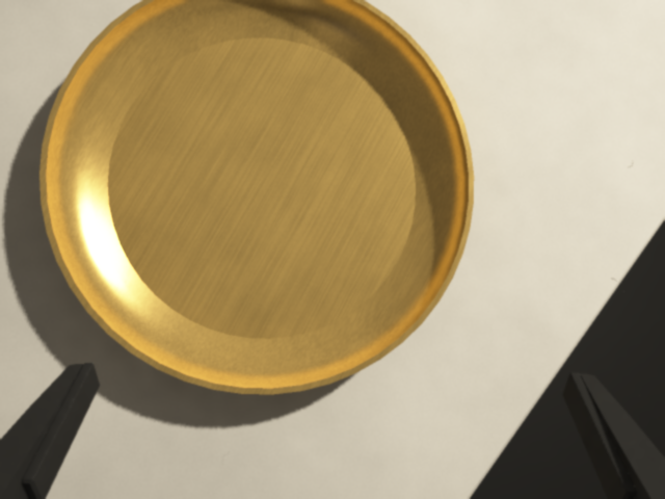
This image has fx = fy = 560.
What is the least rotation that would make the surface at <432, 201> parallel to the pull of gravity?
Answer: About 60°.
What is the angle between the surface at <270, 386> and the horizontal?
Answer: About 70°.
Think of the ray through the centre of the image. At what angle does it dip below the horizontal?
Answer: About 80°.
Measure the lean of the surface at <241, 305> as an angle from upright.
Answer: About 90°.
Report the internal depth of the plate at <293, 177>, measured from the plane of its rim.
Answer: About 0.018 metres.
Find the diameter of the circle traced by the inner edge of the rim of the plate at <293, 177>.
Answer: About 0.168 metres.
